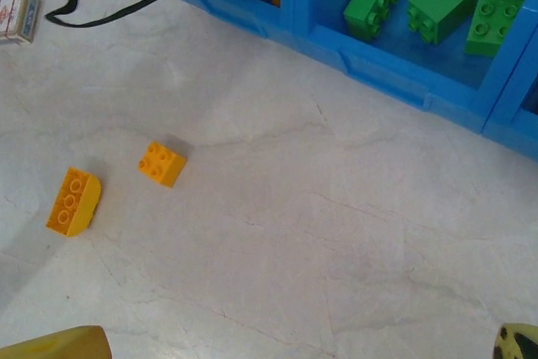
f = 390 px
If I drag the small green brick @ (445, 1) straight away from the orange lego @ (161, 163), which way does it move in the image, left or right? Return JSON. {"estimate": "right"}
If a text caption were centered exactly between the orange lego @ (161, 163) and the small green brick @ (445, 1), on which side of the caption would the orange lego @ (161, 163) be: left or right? Return JSON. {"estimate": "left"}
If you pan a magnifier upward starting at the photo's bottom edge, which of the orange lego @ (161, 163) or the small green brick @ (445, 1) does it pass over first? Return JSON. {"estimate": "the orange lego"}
